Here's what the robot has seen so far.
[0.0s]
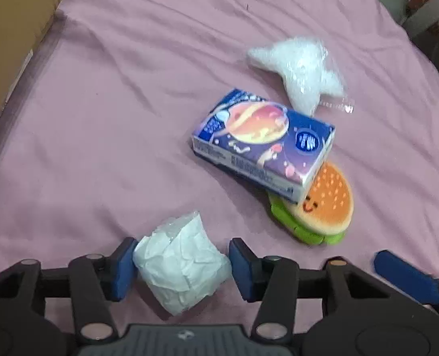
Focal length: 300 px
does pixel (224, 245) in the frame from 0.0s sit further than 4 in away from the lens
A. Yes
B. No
A. Yes
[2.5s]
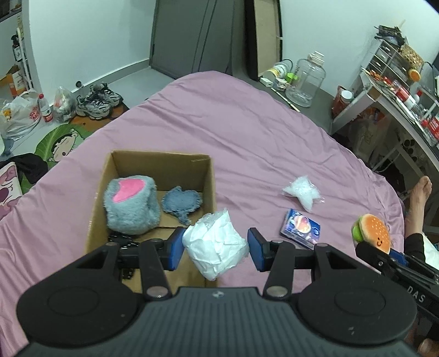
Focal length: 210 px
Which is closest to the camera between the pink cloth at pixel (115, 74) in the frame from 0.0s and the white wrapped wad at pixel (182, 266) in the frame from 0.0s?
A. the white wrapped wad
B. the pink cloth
A. the white wrapped wad
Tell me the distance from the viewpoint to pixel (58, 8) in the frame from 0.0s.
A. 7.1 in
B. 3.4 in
A. 7.1 in
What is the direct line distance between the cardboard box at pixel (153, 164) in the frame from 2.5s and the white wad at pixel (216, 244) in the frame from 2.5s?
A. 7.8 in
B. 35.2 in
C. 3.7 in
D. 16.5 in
A. 7.8 in
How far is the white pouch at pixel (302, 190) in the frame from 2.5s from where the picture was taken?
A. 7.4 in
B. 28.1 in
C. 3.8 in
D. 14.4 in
D. 14.4 in
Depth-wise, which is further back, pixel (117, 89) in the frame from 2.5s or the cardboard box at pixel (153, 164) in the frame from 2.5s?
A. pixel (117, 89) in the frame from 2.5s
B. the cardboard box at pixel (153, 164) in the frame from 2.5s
A. pixel (117, 89) in the frame from 2.5s
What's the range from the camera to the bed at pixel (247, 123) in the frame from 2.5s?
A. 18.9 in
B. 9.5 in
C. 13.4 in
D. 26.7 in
A. 18.9 in
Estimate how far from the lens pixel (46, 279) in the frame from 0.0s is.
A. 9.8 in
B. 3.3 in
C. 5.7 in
B. 3.3 in
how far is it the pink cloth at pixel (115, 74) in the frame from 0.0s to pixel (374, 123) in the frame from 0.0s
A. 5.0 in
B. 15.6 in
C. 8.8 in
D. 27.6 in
C. 8.8 in
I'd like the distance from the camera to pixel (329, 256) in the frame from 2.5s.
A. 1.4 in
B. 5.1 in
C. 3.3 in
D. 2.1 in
C. 3.3 in
